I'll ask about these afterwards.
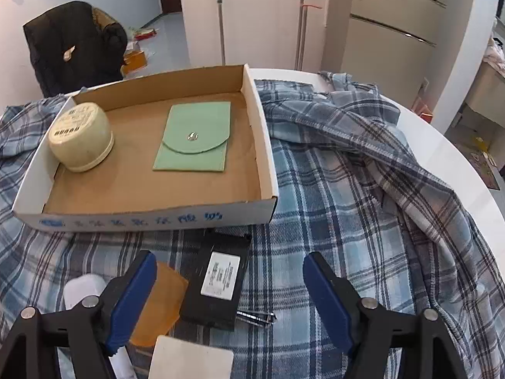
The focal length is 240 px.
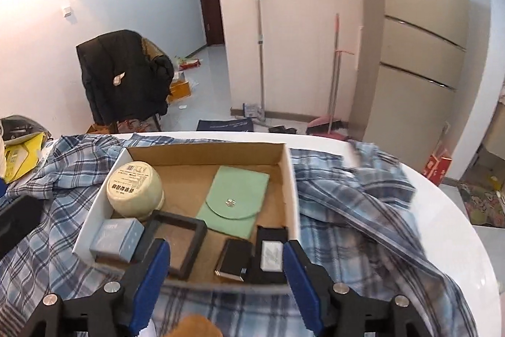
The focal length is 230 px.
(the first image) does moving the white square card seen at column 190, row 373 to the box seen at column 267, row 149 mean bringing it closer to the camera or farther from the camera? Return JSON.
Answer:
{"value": "farther"}
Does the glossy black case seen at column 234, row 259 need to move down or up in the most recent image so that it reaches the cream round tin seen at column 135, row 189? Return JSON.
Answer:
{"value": "up"}
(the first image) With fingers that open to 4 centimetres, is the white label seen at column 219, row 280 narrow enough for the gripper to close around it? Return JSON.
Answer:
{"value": true}
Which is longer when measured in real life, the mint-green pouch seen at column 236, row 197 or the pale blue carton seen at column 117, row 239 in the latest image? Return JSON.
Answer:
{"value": "mint-green pouch"}
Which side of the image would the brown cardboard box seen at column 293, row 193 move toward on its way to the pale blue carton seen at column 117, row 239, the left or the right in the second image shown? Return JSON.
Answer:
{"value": "left"}
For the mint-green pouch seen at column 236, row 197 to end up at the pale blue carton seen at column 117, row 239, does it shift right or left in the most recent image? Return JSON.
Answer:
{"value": "left"}
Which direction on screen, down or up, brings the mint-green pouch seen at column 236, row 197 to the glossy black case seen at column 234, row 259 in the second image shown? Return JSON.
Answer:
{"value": "down"}
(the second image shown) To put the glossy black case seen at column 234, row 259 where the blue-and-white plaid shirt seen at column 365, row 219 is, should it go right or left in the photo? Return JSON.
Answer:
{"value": "right"}
